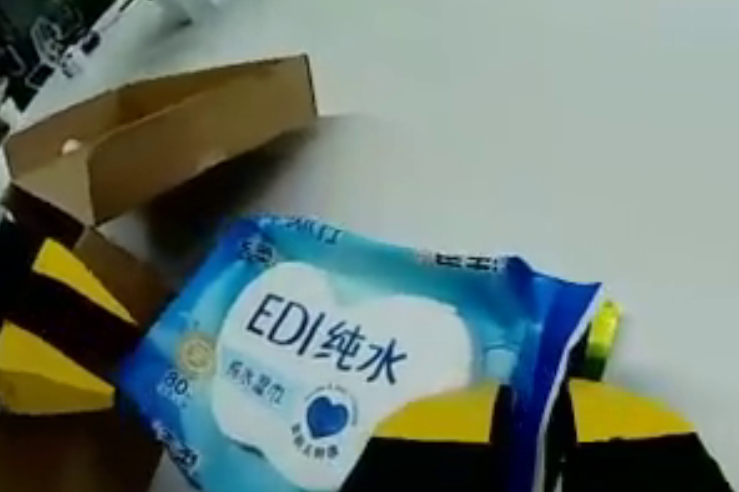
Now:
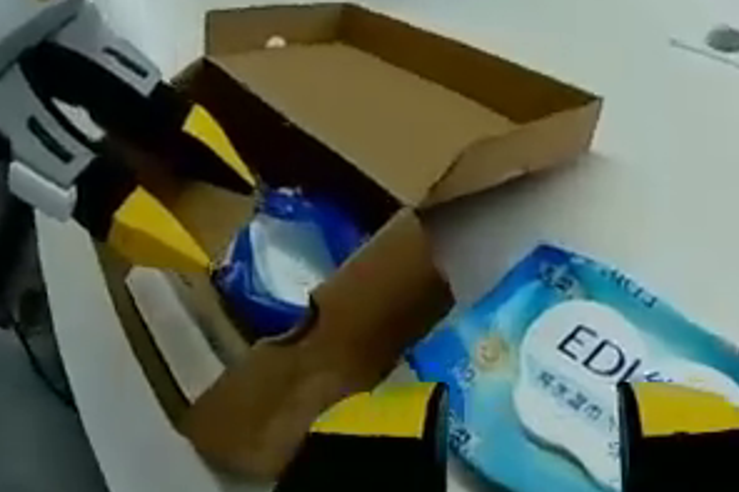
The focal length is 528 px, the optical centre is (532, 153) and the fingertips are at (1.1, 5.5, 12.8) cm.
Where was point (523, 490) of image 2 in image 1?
out of view
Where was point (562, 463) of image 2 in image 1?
[257, 464]
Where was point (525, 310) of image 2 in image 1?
[226, 297]
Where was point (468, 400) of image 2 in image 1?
[186, 415]
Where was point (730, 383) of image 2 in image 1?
[438, 306]
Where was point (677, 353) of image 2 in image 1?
[374, 289]
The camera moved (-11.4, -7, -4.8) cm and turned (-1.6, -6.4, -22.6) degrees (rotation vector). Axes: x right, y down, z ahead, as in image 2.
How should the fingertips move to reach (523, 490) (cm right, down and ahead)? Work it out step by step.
In image 1: out of view, so can't triangulate
Depth ≈ 18.3 cm
Right of the camera ≈ -0.4 cm
Down from the camera ≈ 13.7 cm
Offset = (right, down, depth) - fingertips = (-0.4, 13.7, 18.3) - (1.1, 5.5, 12.8) = (-1.5, 8.2, 5.5) cm
Is that point where the fingertips would close? no
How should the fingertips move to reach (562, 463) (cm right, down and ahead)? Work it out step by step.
In image 1: (257, 464)
Lens distortion: too large to triangulate
Depth ≈ 18.9 cm
Right of the camera ≈ 1.3 cm
Down from the camera ≈ 12.7 cm
Offset = (right, down, depth) - fingertips = (1.3, 12.7, 18.9) - (1.1, 5.5, 12.8) = (0.2, 7.2, 6.1) cm
Is that point where the fingertips would close? no
